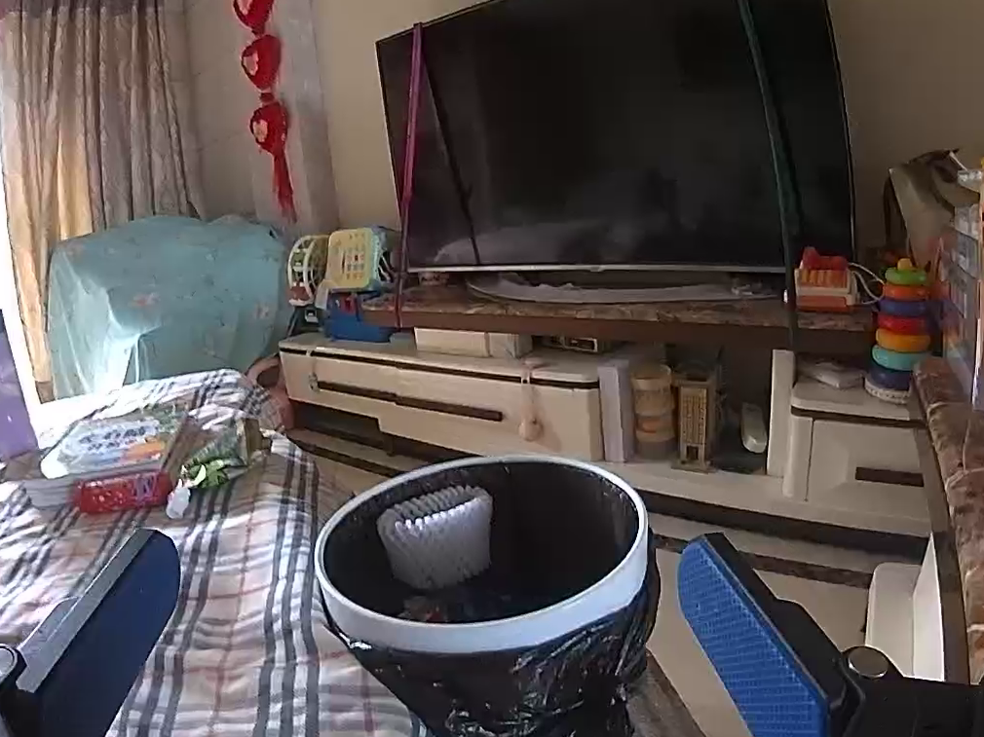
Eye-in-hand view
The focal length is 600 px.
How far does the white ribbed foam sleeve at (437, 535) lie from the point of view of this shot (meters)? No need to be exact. Somewhere near 0.39 m.
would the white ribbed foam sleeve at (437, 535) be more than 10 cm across no
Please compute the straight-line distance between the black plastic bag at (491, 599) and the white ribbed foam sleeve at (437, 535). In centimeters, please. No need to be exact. Roughly 6 cm.
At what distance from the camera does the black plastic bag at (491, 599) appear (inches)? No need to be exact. 16 in.
